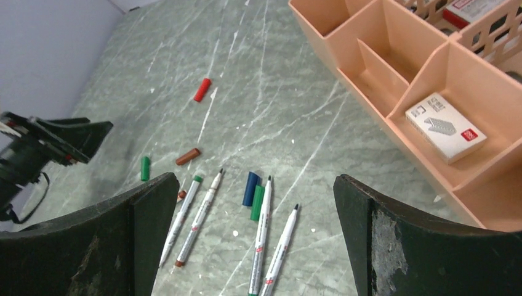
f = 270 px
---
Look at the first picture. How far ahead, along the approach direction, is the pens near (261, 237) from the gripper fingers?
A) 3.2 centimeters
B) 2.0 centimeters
A
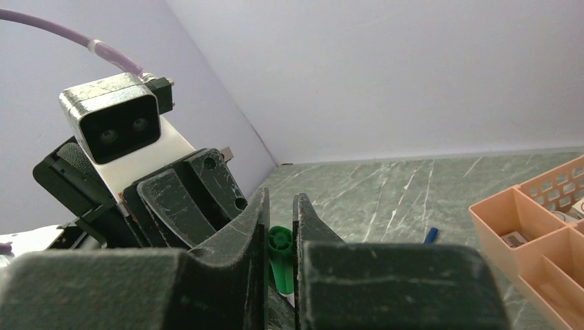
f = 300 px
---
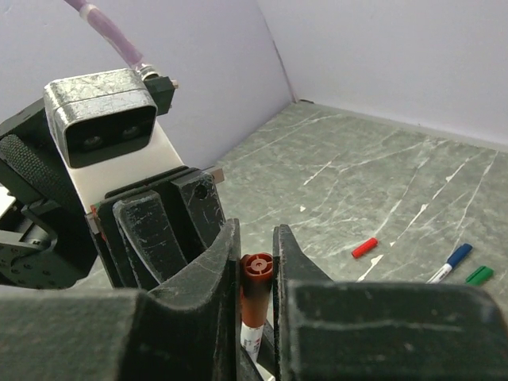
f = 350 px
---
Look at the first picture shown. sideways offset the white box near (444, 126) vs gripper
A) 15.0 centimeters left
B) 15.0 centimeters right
B
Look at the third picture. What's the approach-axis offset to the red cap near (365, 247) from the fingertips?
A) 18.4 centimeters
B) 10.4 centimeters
A
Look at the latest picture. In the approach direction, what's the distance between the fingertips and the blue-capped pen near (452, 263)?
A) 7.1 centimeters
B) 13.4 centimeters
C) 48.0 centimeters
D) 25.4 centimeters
B
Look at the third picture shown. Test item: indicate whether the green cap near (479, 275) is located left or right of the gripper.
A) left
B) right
B
